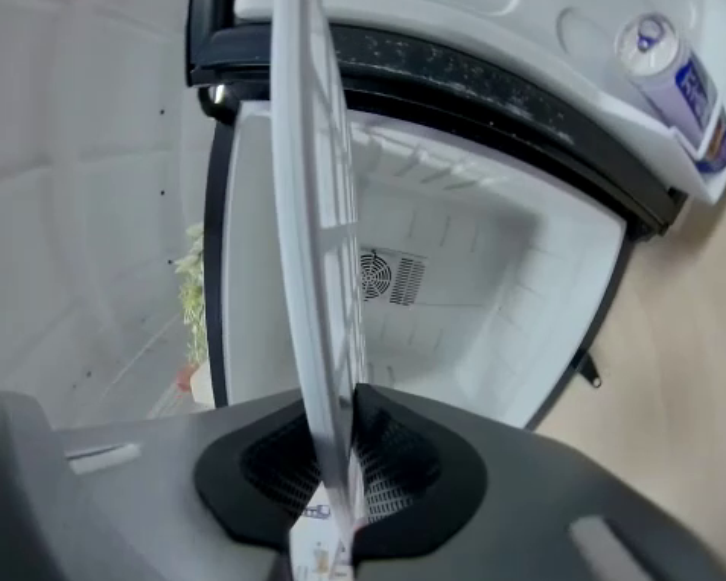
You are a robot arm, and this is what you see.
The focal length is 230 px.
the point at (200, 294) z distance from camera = 24 cm
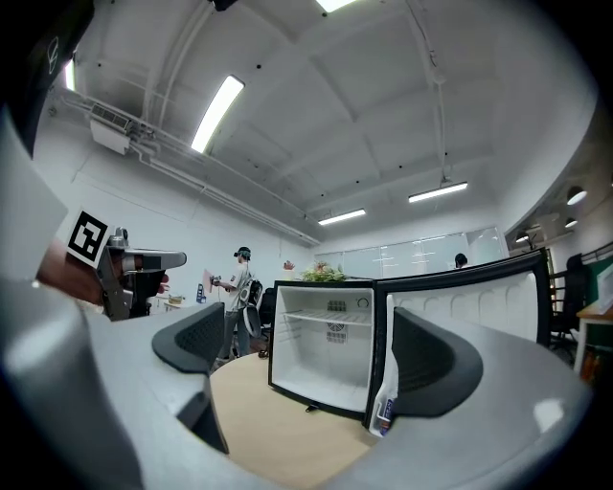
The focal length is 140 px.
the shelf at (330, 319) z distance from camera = 50 cm
